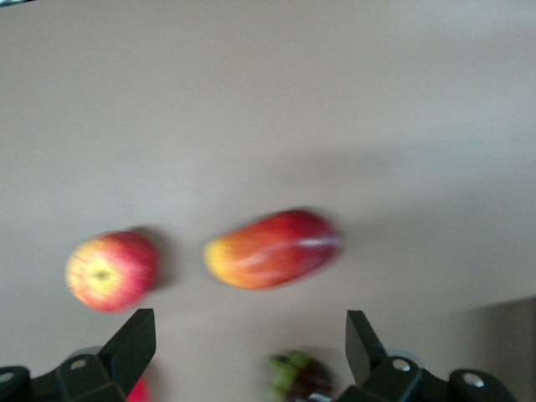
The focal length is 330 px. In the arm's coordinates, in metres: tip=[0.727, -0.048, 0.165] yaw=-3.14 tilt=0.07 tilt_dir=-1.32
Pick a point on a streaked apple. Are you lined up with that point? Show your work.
Streaked apple: pixel (112, 270)
Going straight down, the gripper lands at: (261, 272)
Offset right in the picture ≈ -0.127 m
Offset up in the picture ≈ 0.005 m
Picture right, in the arm's axes = (cos(yaw), sin(yaw)) = (cos(-3.14), sin(-3.14)) = (-1.000, -0.002)
Picture up, in the arm's axes = (-sin(yaw), cos(yaw)) = (0.002, -1.000)
Move = offset right × picture right + offset up × picture up = -0.127 × (-1.000, -0.002) + 0.005 × (0.002, -1.000) = (0.127, -0.005) m
Goal = tip + move = (0.727, -0.048) + (0.127, -0.005) = (0.854, -0.053) m
Length of the move = √(0.127² + (-0.005)²) = 0.127 m
Lined up (within 0.02 m)? 0.127 ≥ 0.02, so no
